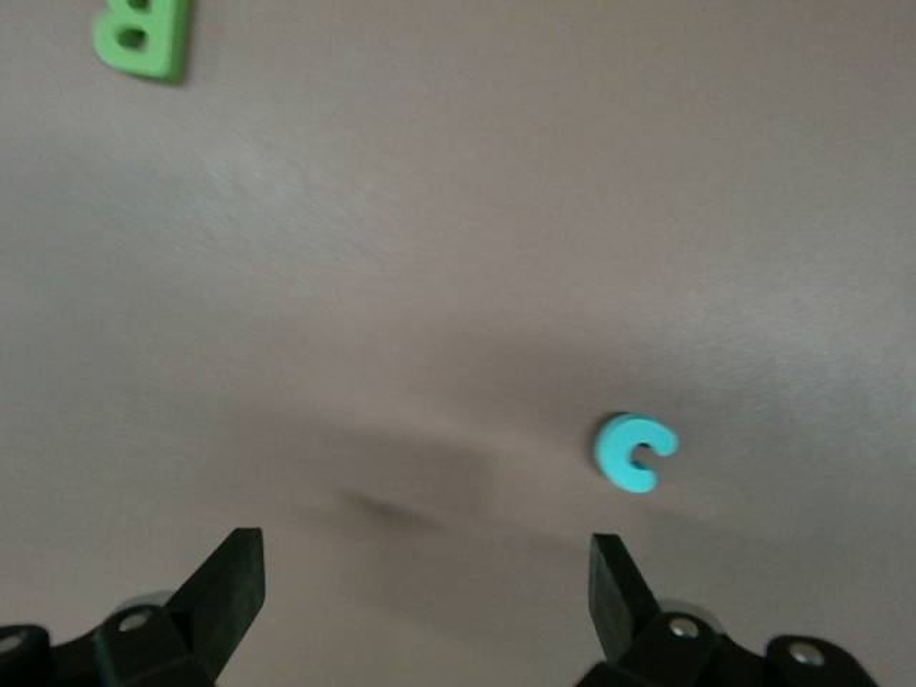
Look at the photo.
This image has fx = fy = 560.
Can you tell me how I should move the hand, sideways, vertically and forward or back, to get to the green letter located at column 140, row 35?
3.7 in to the left / 6.4 in up / 1.1 in forward
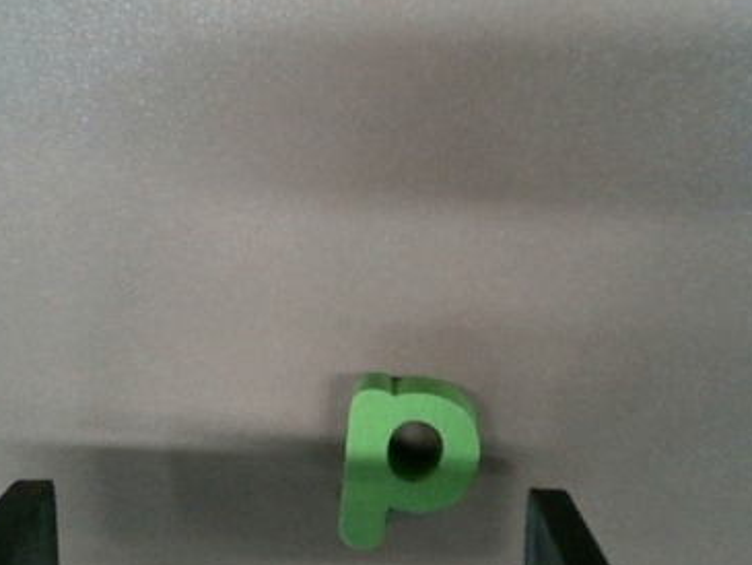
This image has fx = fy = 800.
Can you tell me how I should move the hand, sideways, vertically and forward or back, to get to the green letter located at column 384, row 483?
0.7 in to the right / 0.7 in up / 0.7 in back
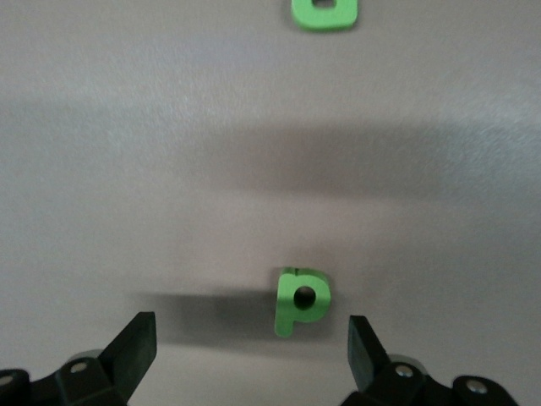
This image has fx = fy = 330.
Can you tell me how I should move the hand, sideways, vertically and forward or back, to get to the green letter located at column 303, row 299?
1.0 in to the right / 0.8 in up / 0.4 in back
